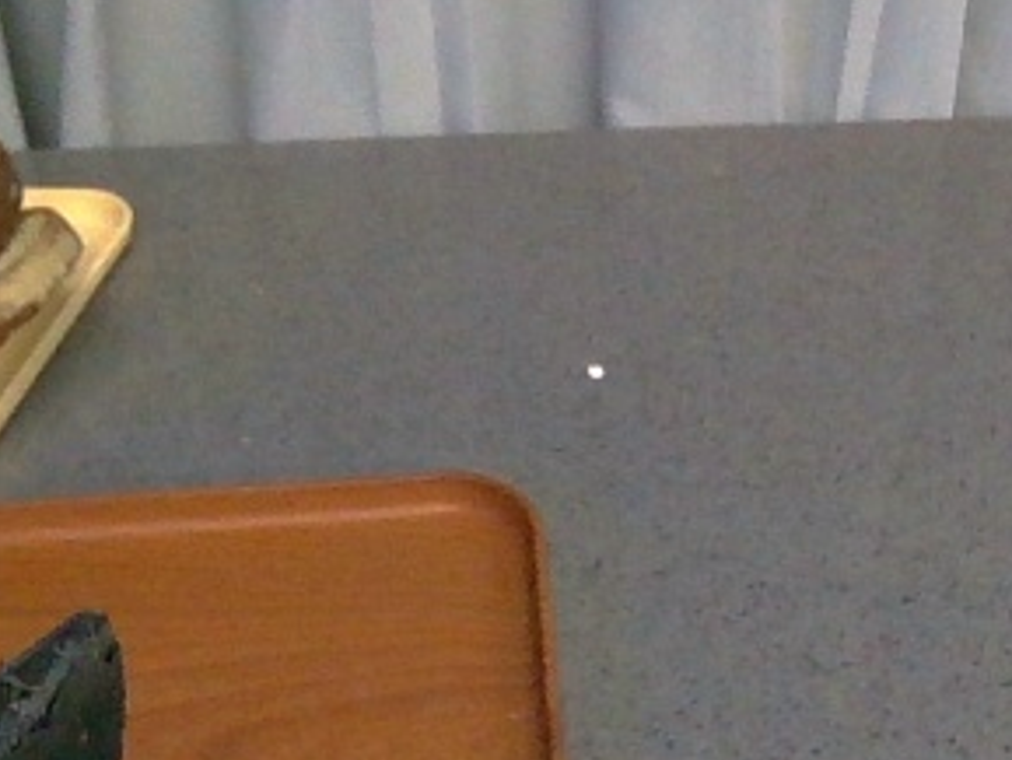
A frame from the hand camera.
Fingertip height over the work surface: 236mm
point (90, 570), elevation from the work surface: 0mm
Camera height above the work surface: 310mm
